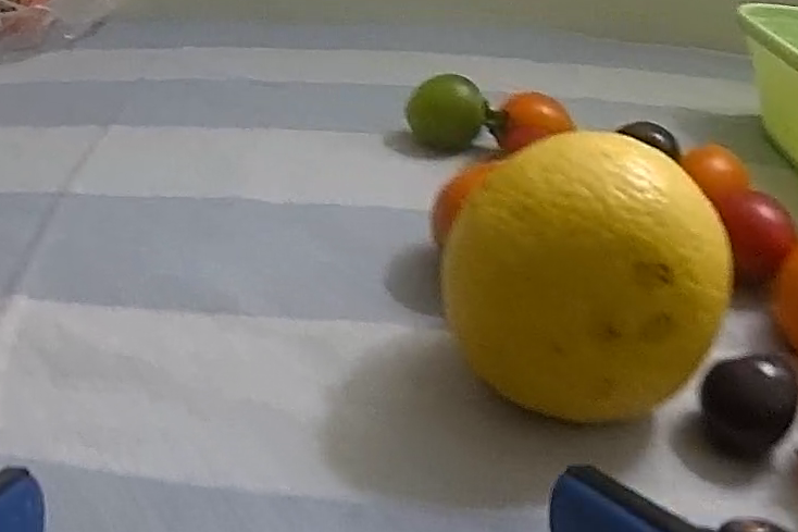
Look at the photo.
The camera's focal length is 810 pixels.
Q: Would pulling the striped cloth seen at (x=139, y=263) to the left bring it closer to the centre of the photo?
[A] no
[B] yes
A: A
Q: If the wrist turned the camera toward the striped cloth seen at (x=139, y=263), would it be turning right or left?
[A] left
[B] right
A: A
